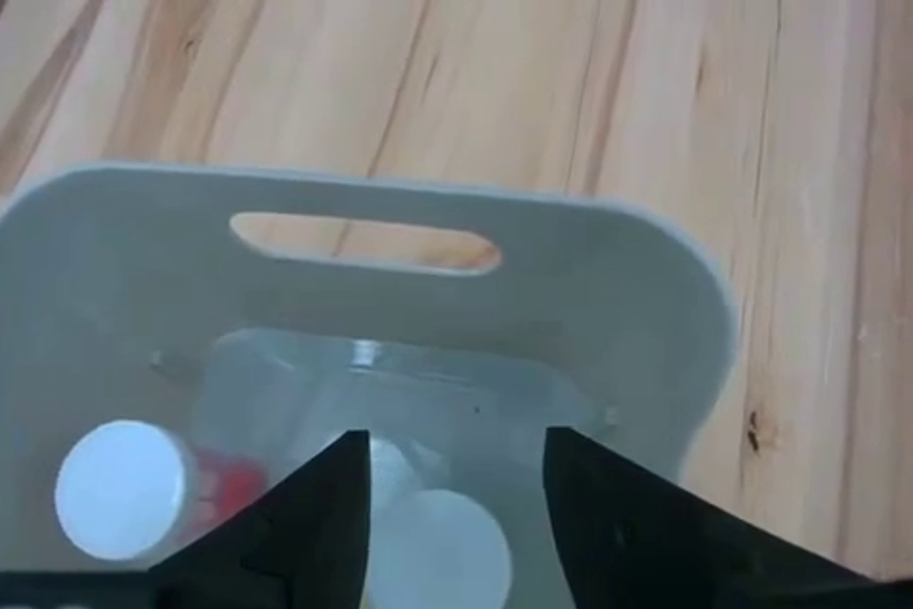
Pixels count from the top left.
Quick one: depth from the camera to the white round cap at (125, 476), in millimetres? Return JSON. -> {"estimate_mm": 121}
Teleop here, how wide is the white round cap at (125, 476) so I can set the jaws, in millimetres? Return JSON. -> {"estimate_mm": 27}
